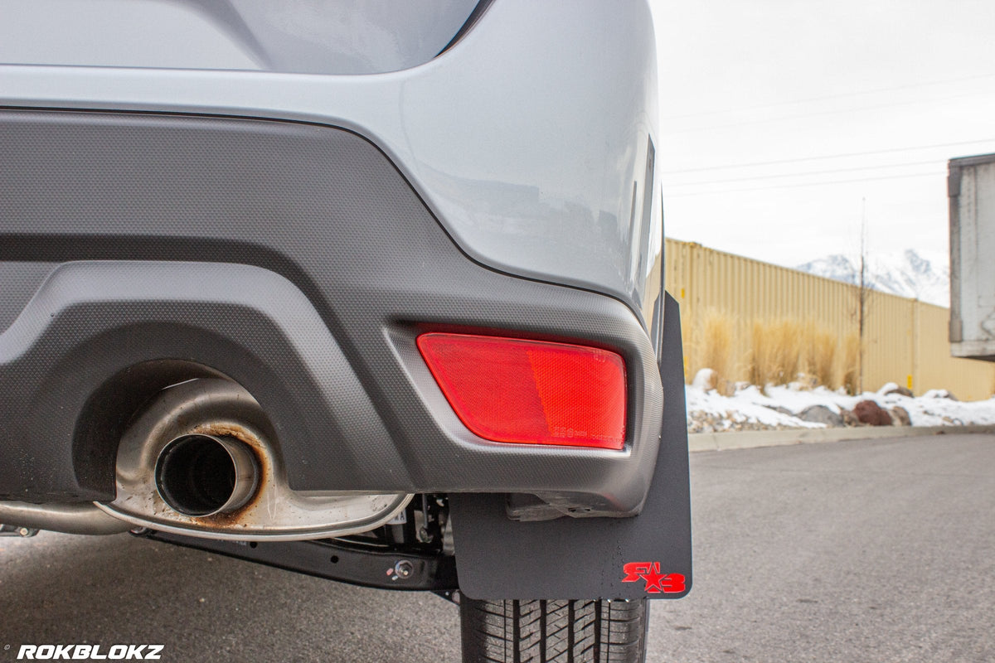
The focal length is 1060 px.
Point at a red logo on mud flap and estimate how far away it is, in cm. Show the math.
Pixel: (652, 578)
Endpoints: (622, 568), (683, 587)
Apparent size = √((683 - 622)² + (587 - 568)²) = 64 px
Real size ≈ 7.0 cm
Depth = focal length · real size / apparent size = 1060 · 7.0 / 64 = 115.9 cm
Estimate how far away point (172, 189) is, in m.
0.939
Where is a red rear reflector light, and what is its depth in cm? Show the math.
Pixel: (529, 389)
Endpoints: (422, 355), (625, 412)
Apparent size = √((625 - 422)² + (412 - 355)²) = 211 px
Real size ≈ 19.8 cm
Depth = focal length · real size / apparent size = 1060 · 19.8 / 211 = 99.5 cm
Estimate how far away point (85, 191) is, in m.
0.936
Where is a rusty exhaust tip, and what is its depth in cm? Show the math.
Pixel: (206, 474)
Endpoints: (155, 475), (259, 473)
Apparent size = √((259 - 155)² + (475 - 473)²) = 104 px
Real size ≈ 10.8 cm
Depth = focal length · real size / apparent size = 1060 · 10.8 / 104 = 110.1 cm
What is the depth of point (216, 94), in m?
0.945
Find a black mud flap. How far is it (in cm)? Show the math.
Pixel: (590, 539)
Endpoints: (468, 596), (686, 458)
Apparent size = √((686 - 468)² + (596 - 458)²) = 258 px
Real size ≈ 27.7 cm
Depth = focal length · real size / apparent size = 1060 · 27.7 / 258 = 113.8 cm
